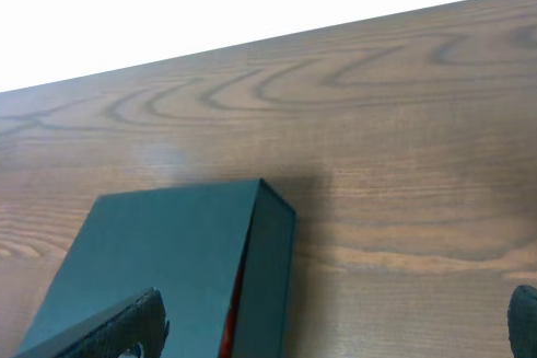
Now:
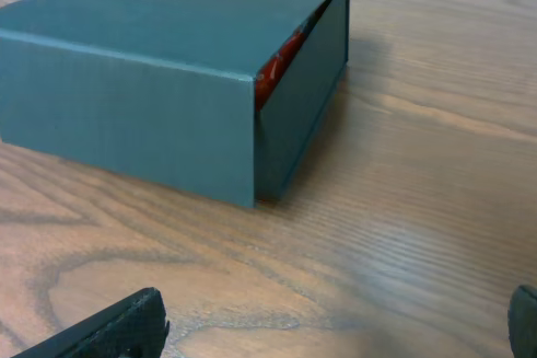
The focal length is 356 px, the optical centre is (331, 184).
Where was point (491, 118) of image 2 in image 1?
[435, 249]
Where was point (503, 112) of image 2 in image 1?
[446, 235]
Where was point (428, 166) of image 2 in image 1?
[387, 330]
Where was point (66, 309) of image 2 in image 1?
out of view
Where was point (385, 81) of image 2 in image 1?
[334, 228]
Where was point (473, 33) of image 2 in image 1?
[403, 127]
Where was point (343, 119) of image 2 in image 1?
[308, 292]
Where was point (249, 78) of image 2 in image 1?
out of view
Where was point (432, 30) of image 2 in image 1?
[365, 136]
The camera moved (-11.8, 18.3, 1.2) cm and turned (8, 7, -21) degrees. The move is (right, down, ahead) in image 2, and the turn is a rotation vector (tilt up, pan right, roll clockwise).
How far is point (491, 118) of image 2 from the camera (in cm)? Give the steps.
Same point in image 1: (435, 249)
Lens distortion: small
With the camera's turn undone = (435, 249) rotated by (-8, -7, 21) degrees = (354, 325)
Disparity in y = 325 − 118 = 207 px
Pixels from centre = 325 − 184 = 141 px
Depth = (focal length × move down − pixels from centre × move ahead) / disparity = (356 × 18.3 − 141 × 1.2) / 207 = (6514.8 − 169.2) / 207 = 6345.6 / 207 = 30.7 cm
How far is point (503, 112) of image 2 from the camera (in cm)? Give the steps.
Same point in image 1: (446, 235)
Lens distortion: small
With the camera's turn undone = (446, 235) rotated by (-8, -7, 21) degrees = (369, 315)
Disparity in y = 315 − 112 = 203 px
Pixels from centre = 315 − 184 = 131 px
Depth = (focal length × move down − pixels from centre × move ahead) / disparity = (356 × 18.3 − 131 × 1.2) / 203 = (6514.8 − 157.2) / 203 = 6357.6 / 203 = 31.3 cm
